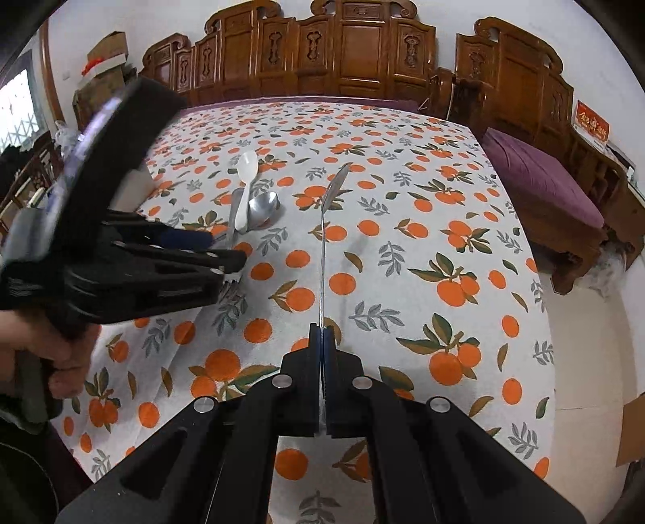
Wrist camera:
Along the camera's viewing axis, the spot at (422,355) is 15.6 centimeters out.
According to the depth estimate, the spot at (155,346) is 16.3 centimeters from the camera.
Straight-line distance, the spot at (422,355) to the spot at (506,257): 15.3 centimeters.
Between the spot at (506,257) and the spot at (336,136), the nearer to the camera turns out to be the spot at (506,257).
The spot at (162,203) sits 28.6 centimeters from the camera.
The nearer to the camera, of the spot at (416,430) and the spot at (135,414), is the spot at (416,430).
